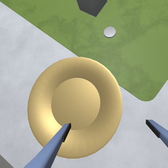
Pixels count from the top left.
**Question:** Is the coin left or right of the gripper, and by how much? Answer in inches.
**Answer:** right: 0.3in

**Question:** Self-check: in my camera frame, up or down to aim at the coin?
[a] up
[b] down
**Answer:** a

**Question:** Estimate the camera's range to the coin.
[a] 6.8in
[b] 4.2in
**Answer:** a

